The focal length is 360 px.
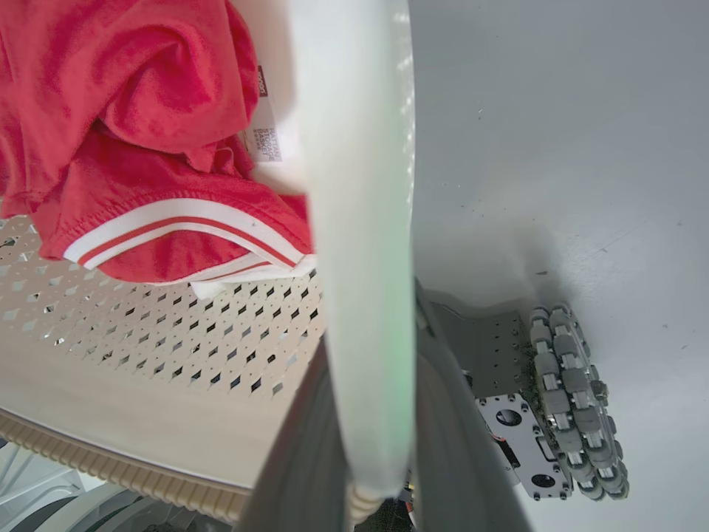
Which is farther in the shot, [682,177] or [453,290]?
[453,290]

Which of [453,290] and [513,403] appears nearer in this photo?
[513,403]

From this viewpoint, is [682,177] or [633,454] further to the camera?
[633,454]

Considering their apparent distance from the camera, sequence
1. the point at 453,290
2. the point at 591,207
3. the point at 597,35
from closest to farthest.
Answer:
1. the point at 597,35
2. the point at 591,207
3. the point at 453,290

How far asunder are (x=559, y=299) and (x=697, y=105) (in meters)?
0.244

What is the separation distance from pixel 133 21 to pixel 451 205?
0.355 meters

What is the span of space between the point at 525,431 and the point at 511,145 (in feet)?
0.999

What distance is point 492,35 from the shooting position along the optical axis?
347 millimetres

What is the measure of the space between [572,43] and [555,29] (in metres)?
0.021

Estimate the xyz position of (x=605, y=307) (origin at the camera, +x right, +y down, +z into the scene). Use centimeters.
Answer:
(30.8, 5.1, 43.0)

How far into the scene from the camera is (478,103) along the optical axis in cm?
37.9

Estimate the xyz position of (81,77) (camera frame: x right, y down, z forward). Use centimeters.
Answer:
(-13.0, -9.0, 17.6)

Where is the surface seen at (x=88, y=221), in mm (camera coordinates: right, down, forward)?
(-144, -24, 204)

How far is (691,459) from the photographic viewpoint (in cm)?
48.5

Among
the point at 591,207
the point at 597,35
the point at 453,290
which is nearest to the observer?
the point at 597,35

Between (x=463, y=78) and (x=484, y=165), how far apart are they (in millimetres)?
95

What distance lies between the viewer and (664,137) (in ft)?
1.087

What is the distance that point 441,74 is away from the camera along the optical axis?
380mm

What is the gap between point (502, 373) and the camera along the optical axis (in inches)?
15.34

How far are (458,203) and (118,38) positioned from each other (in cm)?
35.8

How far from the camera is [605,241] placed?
39.5 cm

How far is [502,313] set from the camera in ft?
1.573

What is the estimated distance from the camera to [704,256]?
1.193 feet
